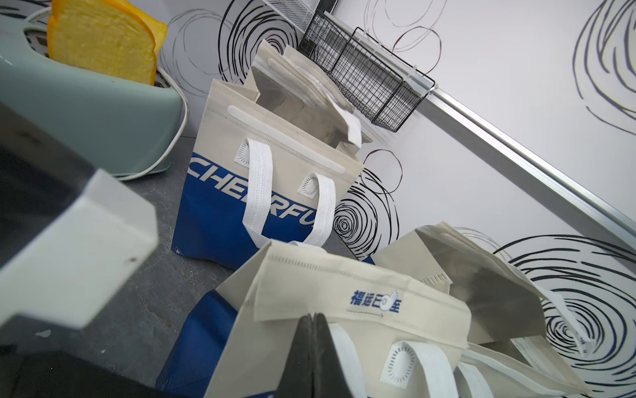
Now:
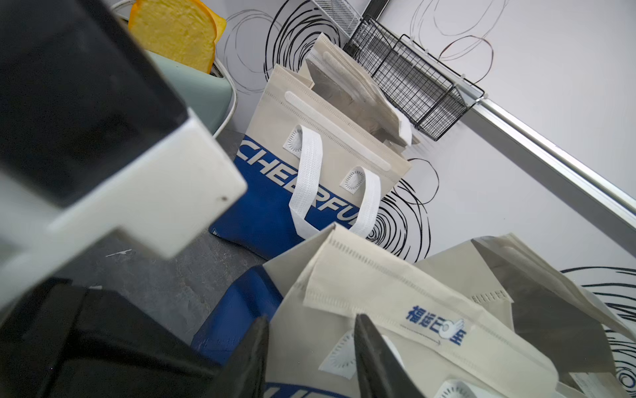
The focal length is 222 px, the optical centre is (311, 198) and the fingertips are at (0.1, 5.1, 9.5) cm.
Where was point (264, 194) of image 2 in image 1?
[221, 209]
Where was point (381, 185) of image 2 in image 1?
[336, 189]
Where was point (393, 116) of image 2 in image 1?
[342, 119]
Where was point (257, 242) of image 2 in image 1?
[222, 255]
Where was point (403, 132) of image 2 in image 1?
[352, 135]
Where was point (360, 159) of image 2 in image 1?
[313, 165]
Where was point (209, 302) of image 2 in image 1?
[177, 325]
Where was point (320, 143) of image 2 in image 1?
[270, 156]
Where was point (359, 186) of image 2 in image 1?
[316, 191]
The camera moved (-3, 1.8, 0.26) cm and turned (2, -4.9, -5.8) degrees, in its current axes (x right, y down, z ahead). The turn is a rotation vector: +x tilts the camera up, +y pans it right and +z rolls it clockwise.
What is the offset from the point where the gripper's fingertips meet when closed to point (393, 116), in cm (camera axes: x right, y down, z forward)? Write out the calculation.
Match in image 1: (342, 119)
Lens distortion: small
With the camera's turn undone = (342, 119) rotated by (-2, 4.9, 5.8) degrees = (369, 131)
Disparity in x = 369 − 393 = -24 px
Pixels from centre = 369 − 311 = 58 px
Depth = (focal length × move right − pixels from centre × move ahead) ÷ disparity = (222 × (-3) − 58 × 0.26) ÷ (-24) = (-666 − 15.08) ÷ (-24) = -681.08 ÷ (-24) = 28.4 cm
Right of the camera ≈ 10.4 cm
Down from the camera ≈ -9.8 cm
From the fingertips = (right, down, depth) − fingertips = (10.4, -9.8, 28.4) − (0.1, 5.1, 9.5) = (10.3, -14.9, 18.9) cm
Between the fingers? no
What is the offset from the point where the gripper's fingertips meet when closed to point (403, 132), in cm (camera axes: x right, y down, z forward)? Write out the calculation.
Match in image 1: (352, 135)
Lens distortion: small
With the camera's turn undone = (352, 135) rotated by (-2, 4.9, 5.8) degrees = (377, 148)
Disparity in x = 377 − 403 = -26 px
Pixels from centre = 377 − 311 = 66 px
Depth = (focal length × move right − pixels from centre × move ahead) ÷ disparity = (222 × (-3) − 66 × 0.26) ÷ (-26) = (-666 − 17.16) ÷ (-26) = -683.16 ÷ (-26) = 26.3 cm
Right of the camera ≈ 10.9 cm
Down from the camera ≈ -7.3 cm
From the fingertips = (right, down, depth) − fingertips = (10.9, -7.3, 26.3) − (0.1, 5.1, 9.5) = (10.8, -12.4, 16.8) cm
Between the fingers? no
